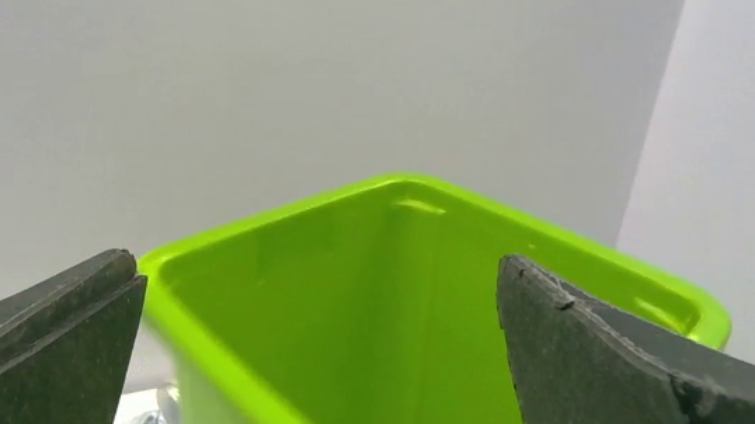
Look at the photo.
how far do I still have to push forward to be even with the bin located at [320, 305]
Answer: 0.182 meters
